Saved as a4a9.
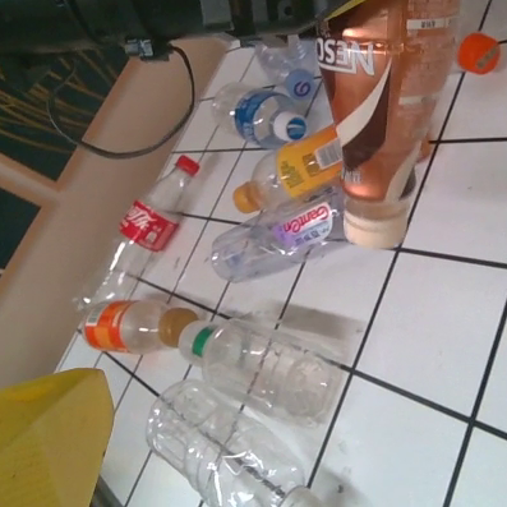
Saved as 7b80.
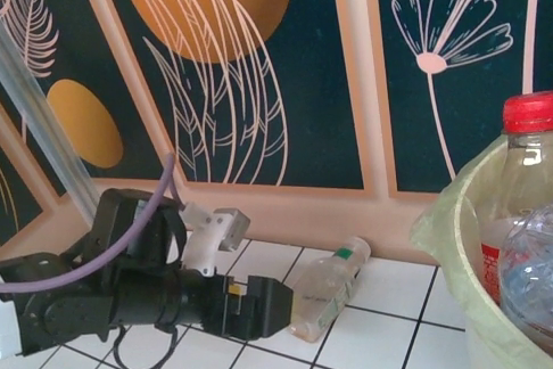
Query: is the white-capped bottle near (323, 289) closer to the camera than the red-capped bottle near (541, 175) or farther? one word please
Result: Farther.
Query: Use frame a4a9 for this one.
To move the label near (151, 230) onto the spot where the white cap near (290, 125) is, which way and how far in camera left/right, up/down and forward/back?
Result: Right: 17.9 cm; up: 11.4 cm; back: 10.9 cm.
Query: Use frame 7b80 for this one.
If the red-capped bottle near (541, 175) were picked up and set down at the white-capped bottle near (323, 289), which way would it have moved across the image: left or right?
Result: Left.
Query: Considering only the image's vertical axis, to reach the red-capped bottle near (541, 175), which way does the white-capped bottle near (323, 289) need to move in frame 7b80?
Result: Up.
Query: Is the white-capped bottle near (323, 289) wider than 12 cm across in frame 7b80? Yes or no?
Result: No.
